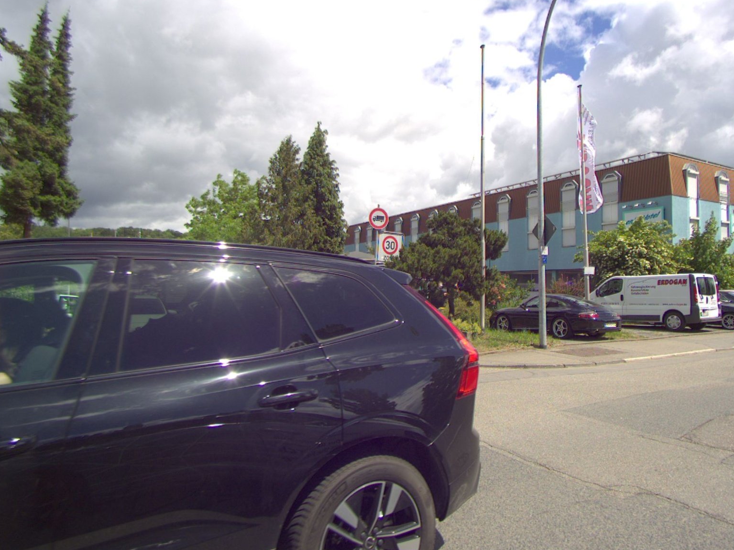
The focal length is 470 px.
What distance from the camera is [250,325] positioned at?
2210 millimetres

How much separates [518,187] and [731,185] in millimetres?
17005

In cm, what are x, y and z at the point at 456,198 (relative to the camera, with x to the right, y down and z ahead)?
(1013, -832, 5304)

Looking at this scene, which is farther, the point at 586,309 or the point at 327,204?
the point at 327,204

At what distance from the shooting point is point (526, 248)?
4384 cm

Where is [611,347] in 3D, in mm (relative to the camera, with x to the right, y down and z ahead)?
(6021, 1720, 11504)

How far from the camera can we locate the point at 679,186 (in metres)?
34.1

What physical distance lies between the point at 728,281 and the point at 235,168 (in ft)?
123

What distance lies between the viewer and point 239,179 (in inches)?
1627

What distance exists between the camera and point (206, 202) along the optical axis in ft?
131

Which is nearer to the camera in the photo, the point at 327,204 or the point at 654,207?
the point at 327,204

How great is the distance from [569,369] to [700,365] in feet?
8.61

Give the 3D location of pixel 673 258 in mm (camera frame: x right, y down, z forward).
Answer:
(18037, -919, 27435)

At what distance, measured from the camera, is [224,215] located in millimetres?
33460

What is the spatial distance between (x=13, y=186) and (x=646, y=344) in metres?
21.1

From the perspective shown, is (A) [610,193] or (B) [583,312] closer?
(B) [583,312]

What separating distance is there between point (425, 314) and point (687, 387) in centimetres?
666

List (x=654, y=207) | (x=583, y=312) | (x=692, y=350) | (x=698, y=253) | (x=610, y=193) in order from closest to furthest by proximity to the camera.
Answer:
(x=692, y=350) → (x=583, y=312) → (x=698, y=253) → (x=654, y=207) → (x=610, y=193)

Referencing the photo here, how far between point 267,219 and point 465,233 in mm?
19586

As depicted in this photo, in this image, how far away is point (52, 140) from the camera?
12.6m

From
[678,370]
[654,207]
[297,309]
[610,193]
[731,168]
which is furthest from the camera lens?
[731,168]

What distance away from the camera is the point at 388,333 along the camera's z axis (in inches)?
100.0

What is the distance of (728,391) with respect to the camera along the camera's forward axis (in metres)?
6.75
